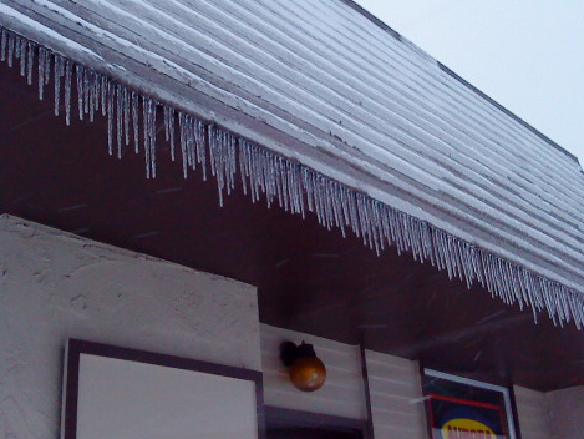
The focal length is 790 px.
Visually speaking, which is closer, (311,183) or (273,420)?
(311,183)

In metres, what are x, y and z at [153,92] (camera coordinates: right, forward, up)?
(-0.39, 2.24, 0.36)

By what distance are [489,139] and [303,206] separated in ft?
12.6

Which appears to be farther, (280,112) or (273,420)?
(273,420)

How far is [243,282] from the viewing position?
12.6 ft

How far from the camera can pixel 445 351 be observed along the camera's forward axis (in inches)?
208

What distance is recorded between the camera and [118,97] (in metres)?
2.15

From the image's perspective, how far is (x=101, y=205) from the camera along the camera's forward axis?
2.92 meters

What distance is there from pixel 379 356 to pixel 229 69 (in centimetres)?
277

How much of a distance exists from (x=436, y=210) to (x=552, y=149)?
5721mm

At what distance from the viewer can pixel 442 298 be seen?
4.14m

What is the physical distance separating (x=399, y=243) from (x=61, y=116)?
1389 mm

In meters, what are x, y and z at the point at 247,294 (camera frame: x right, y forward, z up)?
(-0.22, 3.83, -0.36)

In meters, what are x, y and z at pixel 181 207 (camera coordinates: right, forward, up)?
(-0.41, 2.94, 0.04)

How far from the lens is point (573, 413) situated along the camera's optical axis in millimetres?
6539

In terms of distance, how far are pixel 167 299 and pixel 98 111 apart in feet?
4.65

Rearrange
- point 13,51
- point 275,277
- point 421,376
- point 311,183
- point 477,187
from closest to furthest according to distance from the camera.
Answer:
point 13,51, point 311,183, point 275,277, point 477,187, point 421,376

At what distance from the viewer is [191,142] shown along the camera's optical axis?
2.35m

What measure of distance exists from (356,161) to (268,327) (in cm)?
163

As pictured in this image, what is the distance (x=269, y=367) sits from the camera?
4.40 meters

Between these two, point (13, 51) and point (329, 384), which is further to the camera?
point (329, 384)

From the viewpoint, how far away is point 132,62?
7.49 ft

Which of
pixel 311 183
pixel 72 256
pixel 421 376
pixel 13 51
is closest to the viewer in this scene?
pixel 13 51
